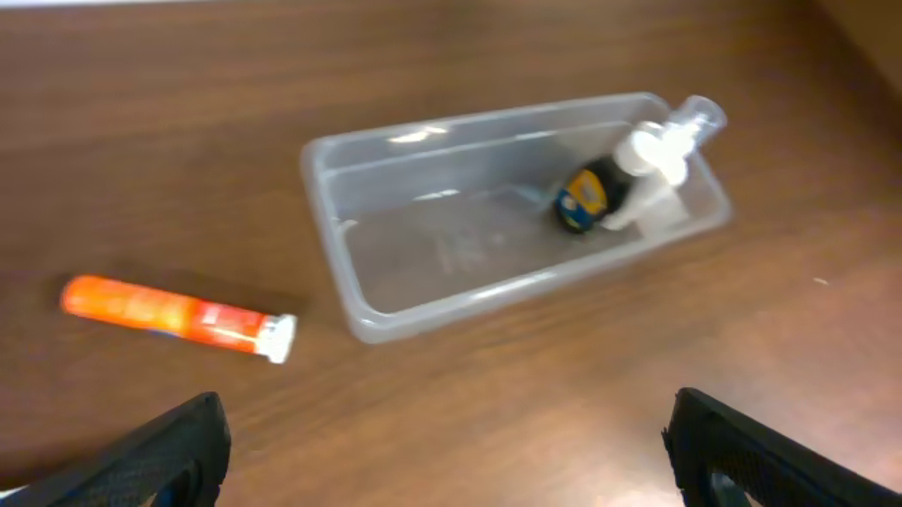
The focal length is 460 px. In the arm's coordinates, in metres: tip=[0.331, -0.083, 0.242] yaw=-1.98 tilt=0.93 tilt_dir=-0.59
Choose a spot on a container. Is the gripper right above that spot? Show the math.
Container: pixel (409, 282)
Where the gripper would land: (359, 457)
Error right in the image: about 0.028 m
Error up in the image: about 0.133 m
Image right, in the arm's axes = (cos(yaw), sin(yaw)) = (cos(-1.98), sin(-1.98)) = (-0.398, -0.917)
Image up, in the arm's axes = (-sin(yaw), cos(yaw)) = (0.917, -0.398)
Move = error right * image right + error up * image up = 0.028 * (-0.398, -0.917) + 0.133 * (0.917, -0.398) = (0.111, -0.079) m
Target = tip + move = (0.331, -0.083) + (0.111, -0.079) = (0.442, -0.162) m
Distance to move = sqrt(0.111^2 + (-0.079)^2) = 0.136 m
Lined up (within 0.02 m)? 0.136 >= 0.02, so no
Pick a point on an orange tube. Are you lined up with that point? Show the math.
Orange tube: pixel (168, 313)
Where the gripper would land: (359, 457)
Error right in the image: about -0.135 m
Error up in the image: about 0.083 m
Image right, in the arm's axes = (cos(yaw), sin(yaw)) = (cos(-1.98), sin(-1.98)) = (-0.398, -0.917)
Image up, in the arm's axes = (-sin(yaw), cos(yaw)) = (0.917, -0.398)
Move = error right * image right + error up * image up = -0.135 * (-0.398, -0.917) + 0.083 * (0.917, -0.398) = (0.130, 0.091) m
Target = tip + move = (0.331, -0.083) + (0.130, 0.091) = (0.461, 0.008) m
Distance to move = sqrt(0.130^2 + 0.091^2) = 0.159 m
Lined up (within 0.02 m)? 0.159 >= 0.02, so no
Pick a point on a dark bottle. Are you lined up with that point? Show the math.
Dark bottle: pixel (585, 197)
Where the gripper would land: (359, 457)
Error right in the image: about 0.172 m
Error up in the image: about 0.211 m
Image right, in the arm's axes = (cos(yaw), sin(yaw)) = (cos(-1.98), sin(-1.98)) = (-0.398, -0.917)
Image up, in the arm's axes = (-sin(yaw), cos(yaw)) = (0.917, -0.398)
Move = error right * image right + error up * image up = 0.172 * (-0.398, -0.917) + 0.211 * (0.917, -0.398) = (0.125, -0.242) m
Target = tip + move = (0.331, -0.083) + (0.125, -0.242) = (0.456, -0.325) m
Distance to move = sqrt(0.125^2 + (-0.242)^2) = 0.272 m
Lined up (within 0.02 m)? 0.272 >= 0.02, so no
